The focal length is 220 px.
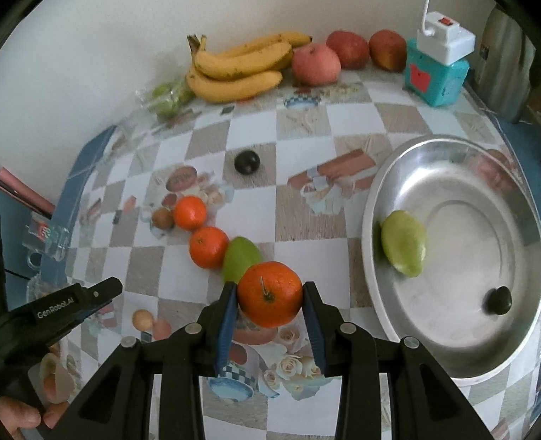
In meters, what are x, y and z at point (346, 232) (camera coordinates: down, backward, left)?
(0.011, -0.188, -0.068)

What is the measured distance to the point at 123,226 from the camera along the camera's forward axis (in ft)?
0.90

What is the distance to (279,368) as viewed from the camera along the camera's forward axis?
153 mm

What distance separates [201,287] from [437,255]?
230mm

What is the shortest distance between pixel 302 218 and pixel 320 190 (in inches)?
1.33

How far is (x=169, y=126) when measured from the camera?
342mm

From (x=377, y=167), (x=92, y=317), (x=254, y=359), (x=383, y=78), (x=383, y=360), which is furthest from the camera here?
(x=383, y=78)

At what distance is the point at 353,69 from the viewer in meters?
0.28

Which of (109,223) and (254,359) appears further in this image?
(109,223)

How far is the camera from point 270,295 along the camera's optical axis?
0.10 meters

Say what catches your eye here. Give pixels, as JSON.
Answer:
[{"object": "metal tray", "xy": [471, 257]}]

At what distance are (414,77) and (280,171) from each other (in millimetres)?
254

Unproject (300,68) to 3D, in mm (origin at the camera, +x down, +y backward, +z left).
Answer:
(-217, -256, -44)

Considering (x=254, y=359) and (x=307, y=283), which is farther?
(x=254, y=359)

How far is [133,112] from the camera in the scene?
31.9 cm

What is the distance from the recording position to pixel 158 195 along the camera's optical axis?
10.83 inches

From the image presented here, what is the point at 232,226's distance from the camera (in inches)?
8.72

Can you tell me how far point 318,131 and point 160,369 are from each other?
0.861 feet
